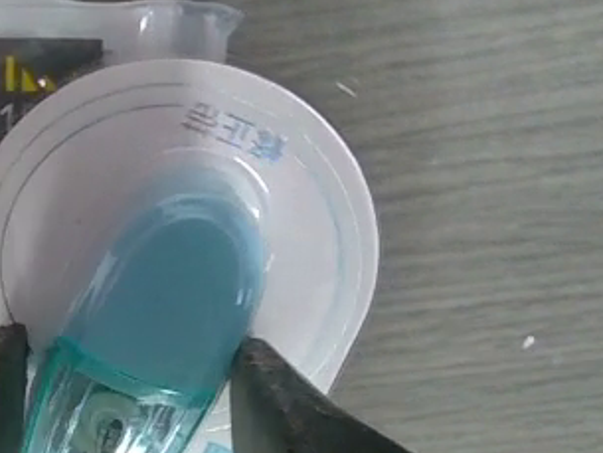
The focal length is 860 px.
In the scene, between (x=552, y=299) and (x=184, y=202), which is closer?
(x=184, y=202)

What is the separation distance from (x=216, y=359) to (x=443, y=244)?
4.6cm

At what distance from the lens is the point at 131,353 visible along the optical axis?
0.140 m

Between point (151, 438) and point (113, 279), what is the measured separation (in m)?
0.029

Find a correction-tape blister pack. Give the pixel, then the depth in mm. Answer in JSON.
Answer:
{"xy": [169, 258], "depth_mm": 138}

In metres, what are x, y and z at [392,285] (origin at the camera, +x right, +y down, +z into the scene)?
(0.015, 0.011, 0.160)

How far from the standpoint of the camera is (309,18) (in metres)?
0.143

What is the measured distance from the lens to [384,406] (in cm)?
16.8

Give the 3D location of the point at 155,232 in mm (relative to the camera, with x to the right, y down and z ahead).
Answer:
(-24, 1, 137)

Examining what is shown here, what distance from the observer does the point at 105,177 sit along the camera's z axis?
0.451 feet

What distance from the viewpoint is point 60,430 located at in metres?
0.141

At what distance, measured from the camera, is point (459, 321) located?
16.4 cm

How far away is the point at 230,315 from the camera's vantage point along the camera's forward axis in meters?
0.143

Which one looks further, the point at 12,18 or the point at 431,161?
the point at 431,161

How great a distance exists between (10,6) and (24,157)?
24mm

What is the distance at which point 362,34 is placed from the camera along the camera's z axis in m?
0.145
